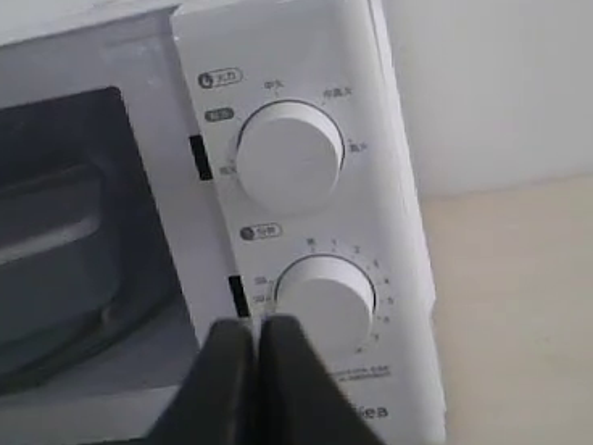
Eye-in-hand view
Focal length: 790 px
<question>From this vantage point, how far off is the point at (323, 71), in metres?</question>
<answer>0.325 m</answer>
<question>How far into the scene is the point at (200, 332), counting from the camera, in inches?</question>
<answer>15.9 in</answer>
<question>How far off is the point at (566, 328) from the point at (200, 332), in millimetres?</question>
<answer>238 mm</answer>
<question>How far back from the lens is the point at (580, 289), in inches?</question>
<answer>21.3 in</answer>
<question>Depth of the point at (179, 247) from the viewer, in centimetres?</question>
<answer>37.8 cm</answer>
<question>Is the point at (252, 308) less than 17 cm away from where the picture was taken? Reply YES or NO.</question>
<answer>NO</answer>
